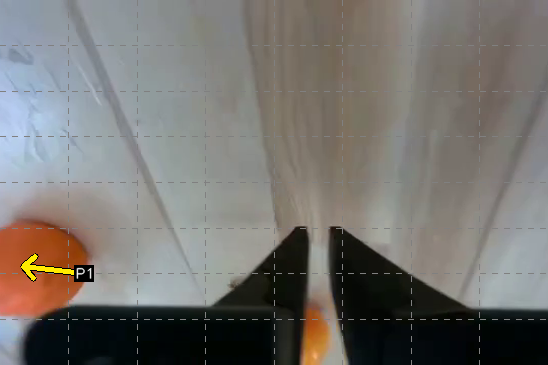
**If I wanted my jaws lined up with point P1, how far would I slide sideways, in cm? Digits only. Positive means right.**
-11.4

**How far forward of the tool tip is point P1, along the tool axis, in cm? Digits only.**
1.2

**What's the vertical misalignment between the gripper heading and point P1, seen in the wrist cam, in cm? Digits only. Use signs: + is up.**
-1.9

